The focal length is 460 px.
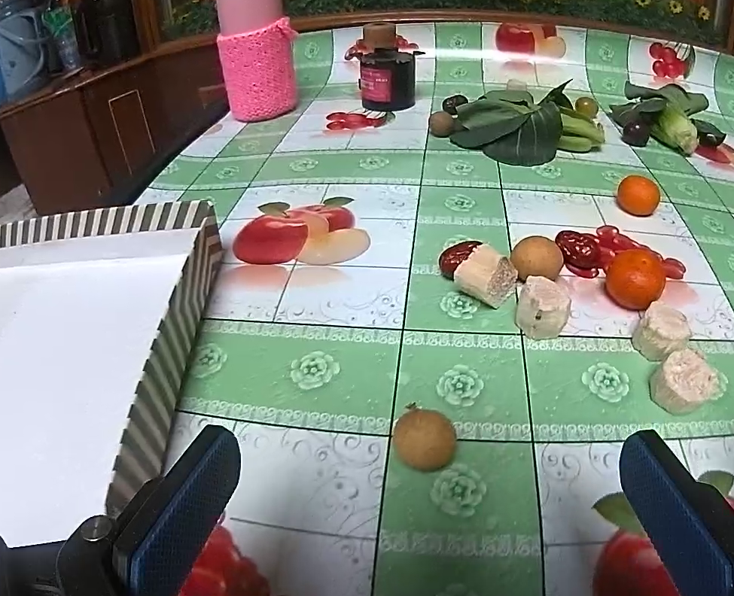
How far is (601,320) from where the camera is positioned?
0.216 metres

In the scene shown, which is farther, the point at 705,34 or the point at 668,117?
the point at 705,34

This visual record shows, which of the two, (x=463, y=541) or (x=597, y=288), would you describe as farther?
(x=597, y=288)

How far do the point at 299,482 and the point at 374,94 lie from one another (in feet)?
1.276

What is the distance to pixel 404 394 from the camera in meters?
0.197

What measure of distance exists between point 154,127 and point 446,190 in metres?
1.317

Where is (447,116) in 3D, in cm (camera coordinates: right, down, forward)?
(6.7, -15.9, 38.0)

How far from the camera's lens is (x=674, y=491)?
7.1 cm

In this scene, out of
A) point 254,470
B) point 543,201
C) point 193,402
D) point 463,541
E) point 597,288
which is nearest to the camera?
point 463,541

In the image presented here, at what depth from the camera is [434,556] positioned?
0.465 feet

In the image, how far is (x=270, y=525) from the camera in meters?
0.156

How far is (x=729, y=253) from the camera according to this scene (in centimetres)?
24.6

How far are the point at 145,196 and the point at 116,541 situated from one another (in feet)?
1.144

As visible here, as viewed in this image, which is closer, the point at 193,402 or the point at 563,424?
the point at 563,424

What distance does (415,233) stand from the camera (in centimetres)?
28.4

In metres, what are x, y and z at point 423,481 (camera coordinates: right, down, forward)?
(0.020, 0.069, 0.165)

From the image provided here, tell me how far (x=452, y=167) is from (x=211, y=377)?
0.774 ft

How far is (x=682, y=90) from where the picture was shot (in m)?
0.383

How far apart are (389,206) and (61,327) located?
8.91 inches

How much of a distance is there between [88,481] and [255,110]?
1.299 feet

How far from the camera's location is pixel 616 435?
16.8cm

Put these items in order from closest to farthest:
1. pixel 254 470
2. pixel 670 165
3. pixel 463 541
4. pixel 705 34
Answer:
pixel 463 541 < pixel 254 470 < pixel 670 165 < pixel 705 34

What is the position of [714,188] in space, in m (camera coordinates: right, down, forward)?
(0.296, -0.099, 0.311)
